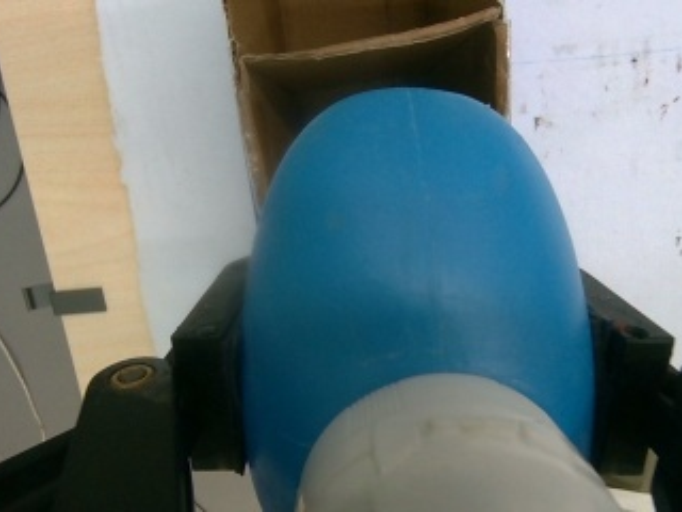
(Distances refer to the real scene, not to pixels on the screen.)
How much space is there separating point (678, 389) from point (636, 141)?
12.74 inches

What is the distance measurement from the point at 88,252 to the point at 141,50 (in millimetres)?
168

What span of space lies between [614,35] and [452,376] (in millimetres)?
347

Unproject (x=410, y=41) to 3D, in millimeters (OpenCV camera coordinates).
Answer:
(26, -80, 172)

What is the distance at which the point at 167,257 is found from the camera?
37.3 centimetres

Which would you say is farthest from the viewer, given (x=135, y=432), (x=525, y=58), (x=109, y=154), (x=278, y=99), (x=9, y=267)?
(x=9, y=267)

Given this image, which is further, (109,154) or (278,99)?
(109,154)

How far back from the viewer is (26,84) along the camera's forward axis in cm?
36.0

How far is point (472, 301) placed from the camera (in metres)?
0.069

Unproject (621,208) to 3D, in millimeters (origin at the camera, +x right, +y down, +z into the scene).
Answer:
(210, -36, 339)

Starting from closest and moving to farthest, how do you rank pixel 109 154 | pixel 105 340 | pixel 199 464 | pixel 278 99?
pixel 199 464, pixel 278 99, pixel 109 154, pixel 105 340

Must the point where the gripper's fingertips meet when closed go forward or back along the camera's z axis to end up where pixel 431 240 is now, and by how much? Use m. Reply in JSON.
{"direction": "back", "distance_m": 0.042}

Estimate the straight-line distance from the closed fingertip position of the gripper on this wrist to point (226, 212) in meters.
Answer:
0.271

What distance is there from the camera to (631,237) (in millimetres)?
343

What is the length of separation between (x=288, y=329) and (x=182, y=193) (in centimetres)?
31.4

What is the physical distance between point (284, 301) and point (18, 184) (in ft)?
4.101

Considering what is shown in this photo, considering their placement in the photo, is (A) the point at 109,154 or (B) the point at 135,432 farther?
(A) the point at 109,154

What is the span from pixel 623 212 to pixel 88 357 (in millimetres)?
457

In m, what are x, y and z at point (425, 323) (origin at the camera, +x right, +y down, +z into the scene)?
(0.012, 0.010, 0.067)

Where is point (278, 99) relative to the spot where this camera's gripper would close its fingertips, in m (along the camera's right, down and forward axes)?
(-0.046, -0.091, 0.133)

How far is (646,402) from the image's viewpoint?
0.244ft

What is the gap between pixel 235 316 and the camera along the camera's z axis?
0.081m

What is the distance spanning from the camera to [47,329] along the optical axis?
115.0 cm

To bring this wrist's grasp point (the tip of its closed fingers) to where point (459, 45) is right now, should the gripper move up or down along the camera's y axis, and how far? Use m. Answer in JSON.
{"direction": "up", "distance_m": 0.097}

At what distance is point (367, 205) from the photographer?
74 mm

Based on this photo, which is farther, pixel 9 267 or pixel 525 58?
pixel 9 267

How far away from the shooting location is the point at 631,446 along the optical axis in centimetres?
7.7
